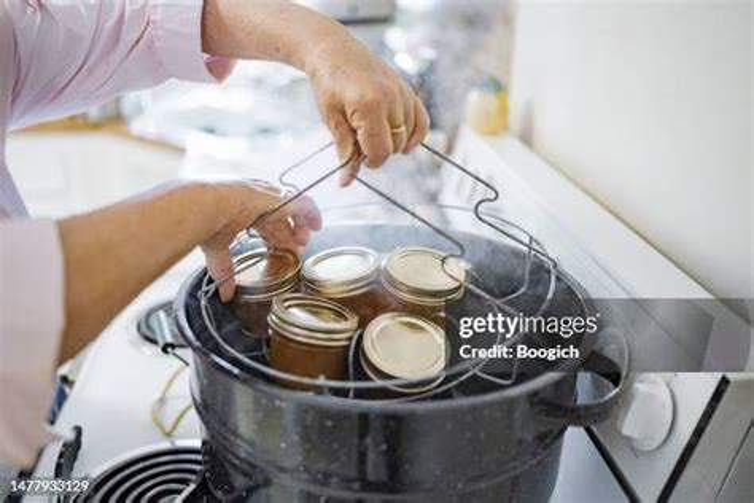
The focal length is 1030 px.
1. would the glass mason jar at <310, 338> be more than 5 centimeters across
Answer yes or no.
yes
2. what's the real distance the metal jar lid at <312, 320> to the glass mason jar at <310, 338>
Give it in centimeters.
2.6 centimeters
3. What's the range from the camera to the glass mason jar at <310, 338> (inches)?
31.8 inches
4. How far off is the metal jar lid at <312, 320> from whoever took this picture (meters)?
0.831 meters
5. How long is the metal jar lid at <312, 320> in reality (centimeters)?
6.9 centimeters
